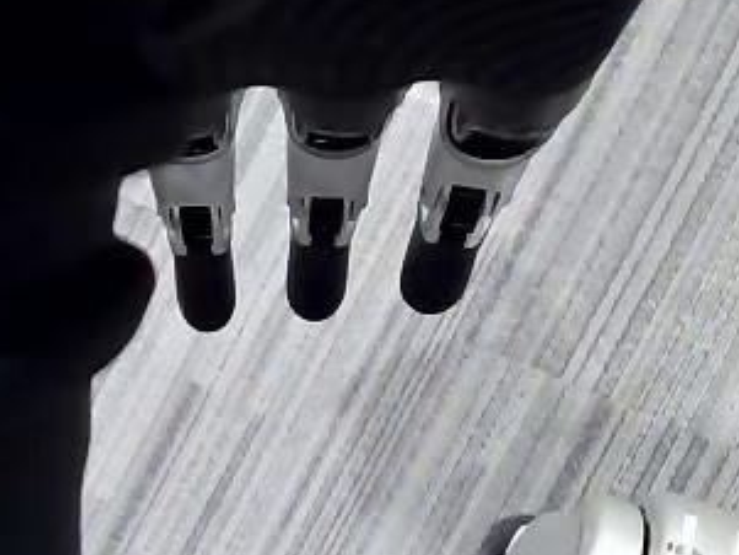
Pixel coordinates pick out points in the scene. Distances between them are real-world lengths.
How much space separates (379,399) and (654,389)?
20.5 cm

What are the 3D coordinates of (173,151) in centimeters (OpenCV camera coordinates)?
(-2.0, -1.2, 7.6)

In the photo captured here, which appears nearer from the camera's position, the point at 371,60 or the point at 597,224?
the point at 371,60

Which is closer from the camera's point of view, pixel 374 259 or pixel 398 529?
pixel 398 529

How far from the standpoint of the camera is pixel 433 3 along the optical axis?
0.087 m

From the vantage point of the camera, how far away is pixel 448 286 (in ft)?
0.628

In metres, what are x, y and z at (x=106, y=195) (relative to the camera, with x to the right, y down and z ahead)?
(-0.025, -0.008, 0.070)

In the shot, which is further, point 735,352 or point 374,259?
point 374,259

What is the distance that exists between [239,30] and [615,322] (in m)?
0.564

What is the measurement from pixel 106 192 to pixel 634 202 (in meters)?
0.606

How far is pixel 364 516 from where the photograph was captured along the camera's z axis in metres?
0.584

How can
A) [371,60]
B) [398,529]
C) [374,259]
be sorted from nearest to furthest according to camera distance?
[371,60], [398,529], [374,259]

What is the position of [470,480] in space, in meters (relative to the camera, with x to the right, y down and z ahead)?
(0.079, 0.158, 0.579)

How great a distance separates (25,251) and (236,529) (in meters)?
0.583

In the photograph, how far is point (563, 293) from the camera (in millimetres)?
615

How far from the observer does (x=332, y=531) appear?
1.917 ft

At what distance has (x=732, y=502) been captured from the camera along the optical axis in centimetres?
55.0

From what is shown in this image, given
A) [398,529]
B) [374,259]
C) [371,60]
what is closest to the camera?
[371,60]

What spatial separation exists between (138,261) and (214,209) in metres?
0.089

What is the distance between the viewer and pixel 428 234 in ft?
0.586

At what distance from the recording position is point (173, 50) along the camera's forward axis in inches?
2.69

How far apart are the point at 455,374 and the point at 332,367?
0.102m

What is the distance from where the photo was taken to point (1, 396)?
64 millimetres
